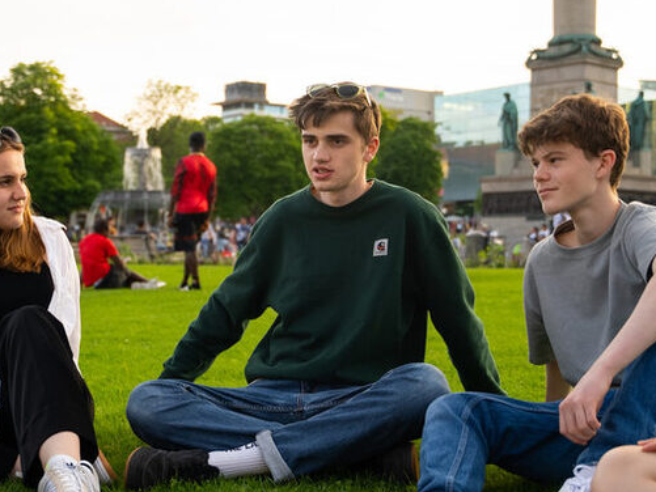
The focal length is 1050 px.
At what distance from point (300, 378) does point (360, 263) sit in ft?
2.01

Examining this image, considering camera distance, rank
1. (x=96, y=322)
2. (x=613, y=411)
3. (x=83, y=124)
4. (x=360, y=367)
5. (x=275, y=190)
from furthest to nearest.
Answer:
(x=275, y=190) → (x=83, y=124) → (x=96, y=322) → (x=360, y=367) → (x=613, y=411)

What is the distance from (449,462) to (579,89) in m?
31.8

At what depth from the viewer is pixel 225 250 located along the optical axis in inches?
1582

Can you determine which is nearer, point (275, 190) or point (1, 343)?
point (1, 343)

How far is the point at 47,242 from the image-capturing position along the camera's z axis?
5.21m

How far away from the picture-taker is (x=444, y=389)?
4681mm

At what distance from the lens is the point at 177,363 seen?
5.16 meters

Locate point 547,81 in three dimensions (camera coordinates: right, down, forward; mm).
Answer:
(6998, -5228, 35038)

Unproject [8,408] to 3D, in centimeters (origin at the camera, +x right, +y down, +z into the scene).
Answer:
(-145, 74, 466)

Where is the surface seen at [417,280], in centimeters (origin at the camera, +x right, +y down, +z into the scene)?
(42, 17, 508)

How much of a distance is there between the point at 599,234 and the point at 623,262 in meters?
0.22

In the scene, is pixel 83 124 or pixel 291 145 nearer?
pixel 83 124

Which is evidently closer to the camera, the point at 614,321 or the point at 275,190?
the point at 614,321

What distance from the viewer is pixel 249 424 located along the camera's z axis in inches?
188

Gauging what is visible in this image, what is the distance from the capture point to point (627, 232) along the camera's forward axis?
4310mm

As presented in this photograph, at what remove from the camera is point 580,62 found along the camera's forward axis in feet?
112

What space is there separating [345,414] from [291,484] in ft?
1.30

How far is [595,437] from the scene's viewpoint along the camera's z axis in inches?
154

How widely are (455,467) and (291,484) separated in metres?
1.10

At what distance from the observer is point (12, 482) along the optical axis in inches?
184

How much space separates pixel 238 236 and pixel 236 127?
24452 millimetres

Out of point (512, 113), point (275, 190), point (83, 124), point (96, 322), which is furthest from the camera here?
point (275, 190)
